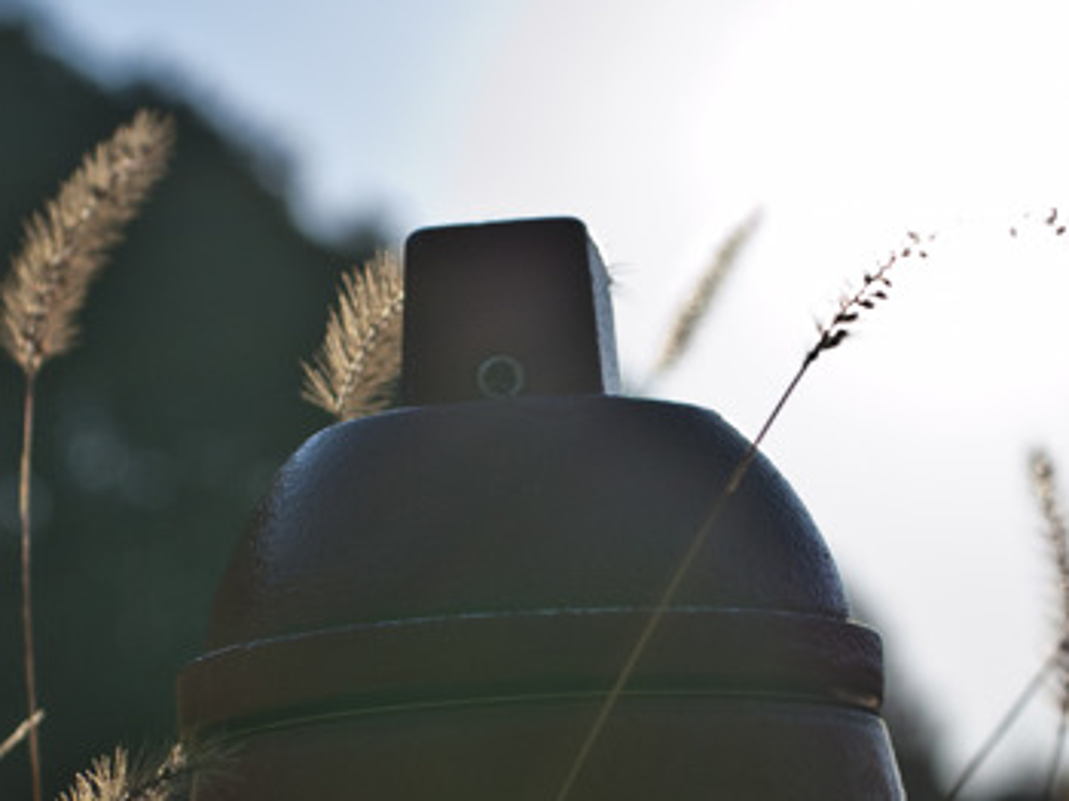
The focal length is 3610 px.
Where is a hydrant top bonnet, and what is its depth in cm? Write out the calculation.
Pixel: (523, 524)
Opposite edges: (248, 524), (813, 524)
Size in pixels = 813 − 248 = 565 px
True size ≈ 10.7 cm
Distance = focal length × true size ÷ size in pixels = 3610 × 10.7 ÷ 565 = 68.4 cm
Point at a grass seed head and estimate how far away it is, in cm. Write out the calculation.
Pixel: (77, 239)
Opposite edges: (7, 353), (157, 108)
Size in pixels = √((157 − 7)² + (353 − 108)²) = 287 px
True size ≈ 6.5 cm
Distance = focal length × true size ÷ size in pixels = 3610 × 6.5 ÷ 287 = 81.8 cm
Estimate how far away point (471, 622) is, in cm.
66.5
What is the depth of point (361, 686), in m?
0.672
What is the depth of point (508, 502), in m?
0.676
